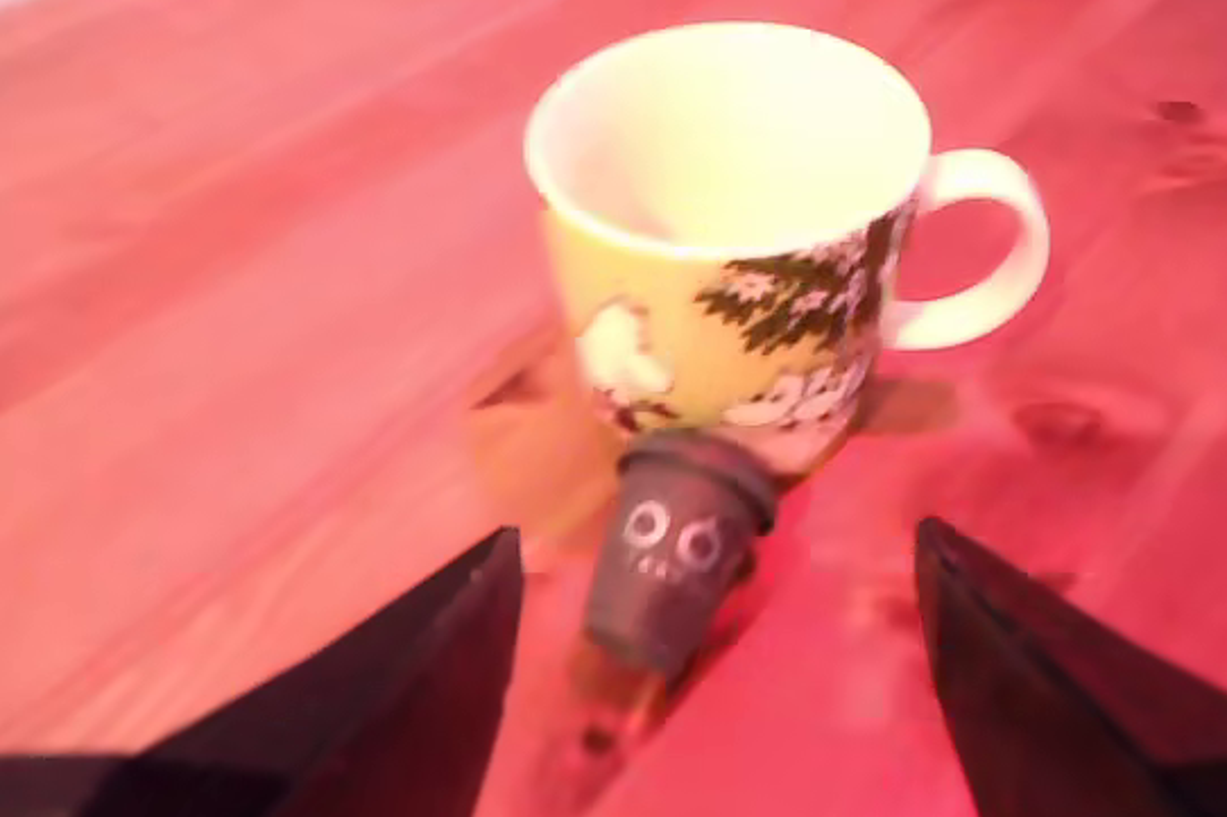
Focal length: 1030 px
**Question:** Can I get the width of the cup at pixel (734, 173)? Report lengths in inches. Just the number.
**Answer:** 3.7

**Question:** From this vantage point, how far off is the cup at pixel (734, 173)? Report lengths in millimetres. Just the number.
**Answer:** 259

